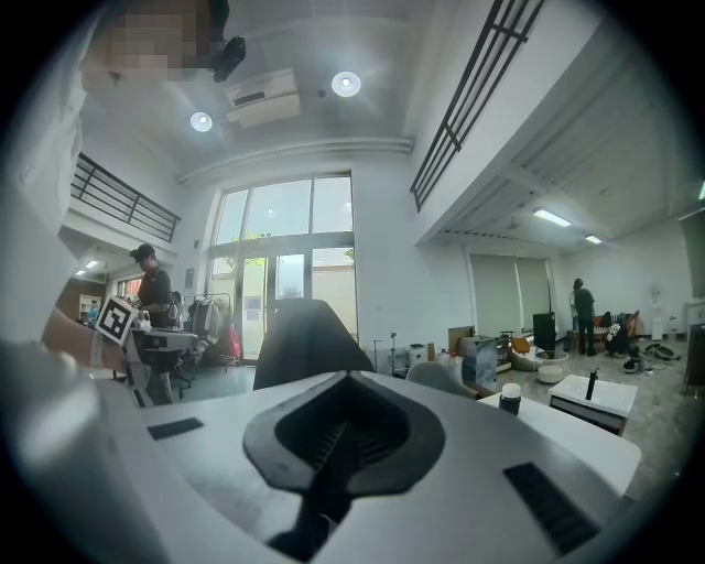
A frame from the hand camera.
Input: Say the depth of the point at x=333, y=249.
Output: Approx. 3.18 m.
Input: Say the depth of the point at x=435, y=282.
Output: Approx. 2.87 m.
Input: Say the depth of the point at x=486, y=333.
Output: Approx. 2.75 m.
